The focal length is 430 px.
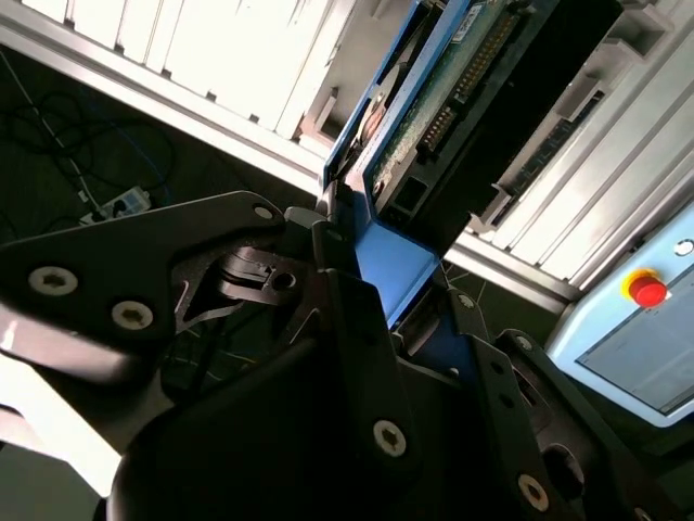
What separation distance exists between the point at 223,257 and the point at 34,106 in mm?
1424

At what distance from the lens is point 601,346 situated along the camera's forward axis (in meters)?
0.46

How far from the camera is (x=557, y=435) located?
0.10 m

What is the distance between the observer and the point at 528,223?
1.385 ft

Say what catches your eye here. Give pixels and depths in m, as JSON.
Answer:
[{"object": "red button", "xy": [648, 291], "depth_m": 0.397}, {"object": "disk", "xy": [455, 81], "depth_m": 0.116}]

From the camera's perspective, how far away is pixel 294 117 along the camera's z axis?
1.227ft

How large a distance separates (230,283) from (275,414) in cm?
4.5

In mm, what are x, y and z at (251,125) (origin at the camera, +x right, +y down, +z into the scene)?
(-83, -117, 378)

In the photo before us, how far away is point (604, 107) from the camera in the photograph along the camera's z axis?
1.209 ft

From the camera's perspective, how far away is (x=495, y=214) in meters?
0.39

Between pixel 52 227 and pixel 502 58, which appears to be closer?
pixel 502 58

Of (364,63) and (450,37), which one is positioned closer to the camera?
(450,37)

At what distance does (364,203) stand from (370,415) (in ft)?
0.26

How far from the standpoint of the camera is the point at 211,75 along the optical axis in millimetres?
357

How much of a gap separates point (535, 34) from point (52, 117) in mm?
1433

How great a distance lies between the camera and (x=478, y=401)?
0.09 m

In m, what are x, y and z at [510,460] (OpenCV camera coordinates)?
(0.028, 0.034, 0.072)

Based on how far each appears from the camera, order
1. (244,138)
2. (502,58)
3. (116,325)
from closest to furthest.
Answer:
(116,325), (502,58), (244,138)
